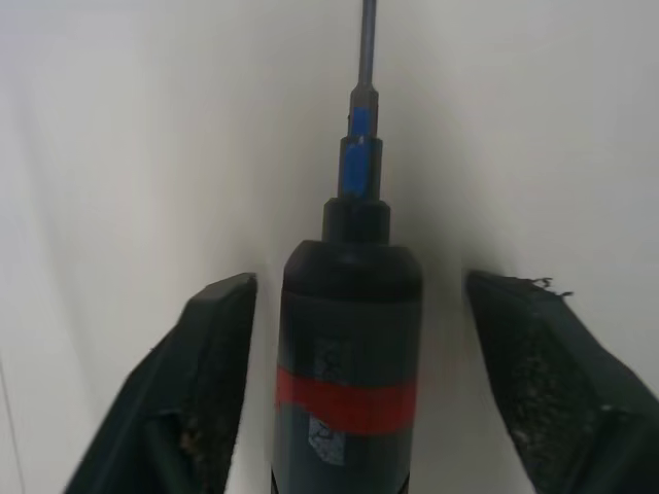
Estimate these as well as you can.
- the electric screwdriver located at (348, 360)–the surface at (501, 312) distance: 3.3 centimetres
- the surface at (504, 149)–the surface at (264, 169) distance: 6.1 centimetres
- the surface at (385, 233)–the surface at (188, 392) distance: 4.9 centimetres
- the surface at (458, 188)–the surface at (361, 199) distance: 2.8 centimetres
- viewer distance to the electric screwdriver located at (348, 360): 7.8 centimetres
